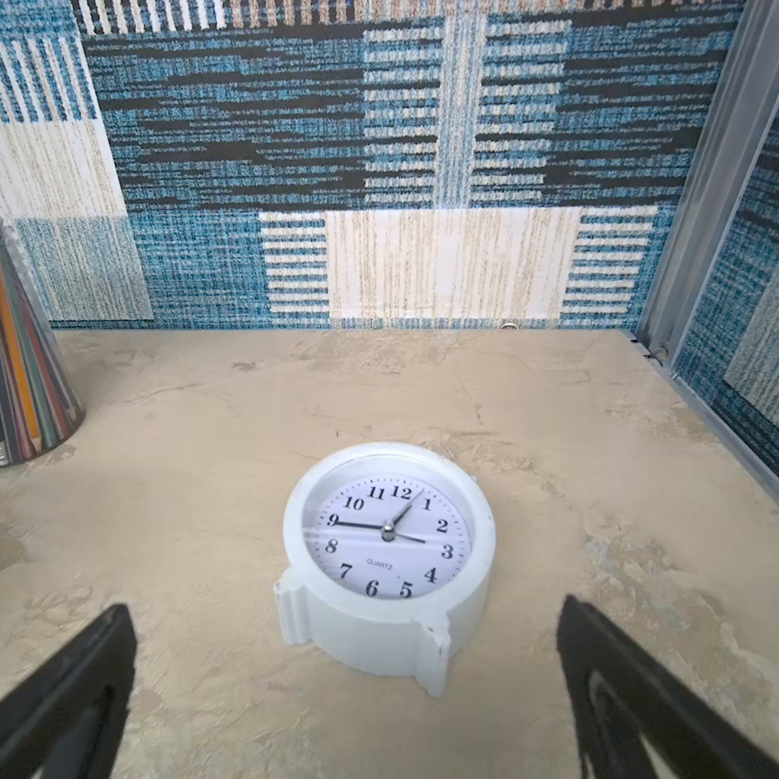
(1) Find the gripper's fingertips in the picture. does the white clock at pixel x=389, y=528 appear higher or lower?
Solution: In the picture, the white clock at pixel x=389, y=528 appears higher than the gripper's fingertips.
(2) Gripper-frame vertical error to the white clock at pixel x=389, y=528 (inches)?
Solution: It's 3.0 inches down in the gripper's frame.
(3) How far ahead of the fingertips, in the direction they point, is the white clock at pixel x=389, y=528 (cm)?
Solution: Still 11.1 centimetres.
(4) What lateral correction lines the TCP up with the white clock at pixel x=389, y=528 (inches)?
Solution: Close to 0.8 inches right.
